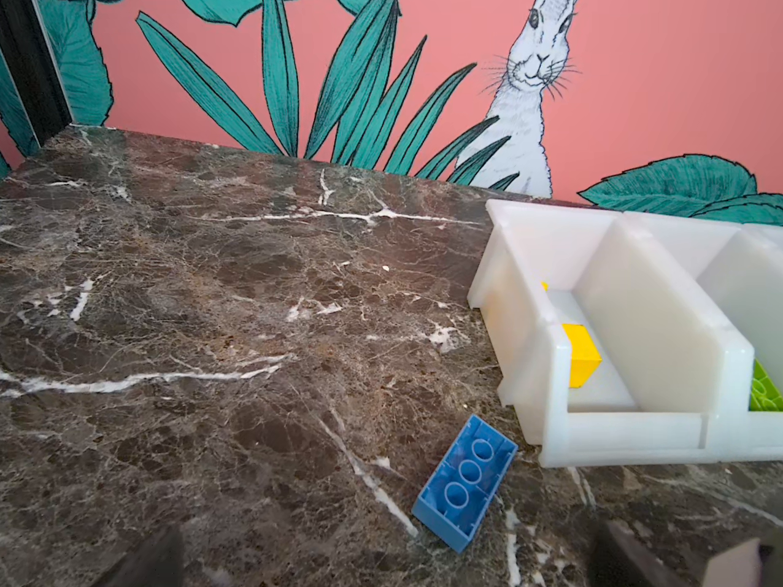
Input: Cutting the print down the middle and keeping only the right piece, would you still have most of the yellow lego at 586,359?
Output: Yes
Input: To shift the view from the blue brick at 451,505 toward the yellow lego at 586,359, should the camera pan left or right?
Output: Right
